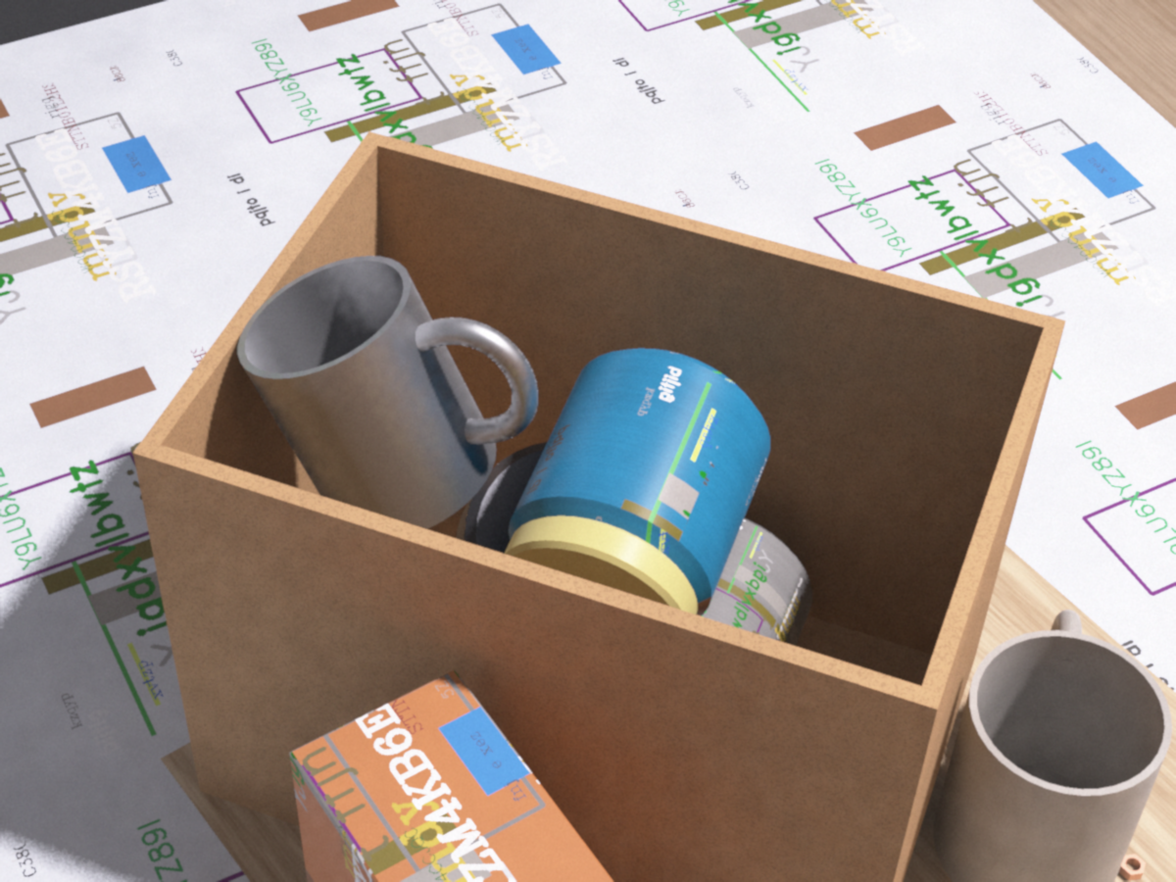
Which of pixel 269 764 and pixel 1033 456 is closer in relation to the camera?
pixel 269 764

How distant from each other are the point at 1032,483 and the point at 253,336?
0.440 m

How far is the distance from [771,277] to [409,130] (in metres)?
0.442

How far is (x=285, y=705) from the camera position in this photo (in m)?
0.835

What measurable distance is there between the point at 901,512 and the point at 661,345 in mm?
129

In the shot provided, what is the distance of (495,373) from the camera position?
3.106 ft

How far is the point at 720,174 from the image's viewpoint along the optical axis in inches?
47.61

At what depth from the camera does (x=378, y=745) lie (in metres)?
0.736

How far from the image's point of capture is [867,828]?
746mm

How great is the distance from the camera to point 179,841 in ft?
2.940

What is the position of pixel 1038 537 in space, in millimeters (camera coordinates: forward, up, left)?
(1027, -48, -223)

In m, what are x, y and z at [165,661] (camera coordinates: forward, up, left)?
(0.961, -0.102, 0.196)

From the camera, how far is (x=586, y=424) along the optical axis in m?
0.792

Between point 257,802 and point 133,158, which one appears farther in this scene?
point 133,158

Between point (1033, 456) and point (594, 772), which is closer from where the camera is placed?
point (594, 772)

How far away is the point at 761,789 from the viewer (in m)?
0.753

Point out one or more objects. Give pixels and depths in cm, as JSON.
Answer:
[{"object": "jar", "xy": [645, 478], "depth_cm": 77.1}, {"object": "mug", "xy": [382, 393], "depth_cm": 76.7}]

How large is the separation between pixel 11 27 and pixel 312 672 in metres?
0.624
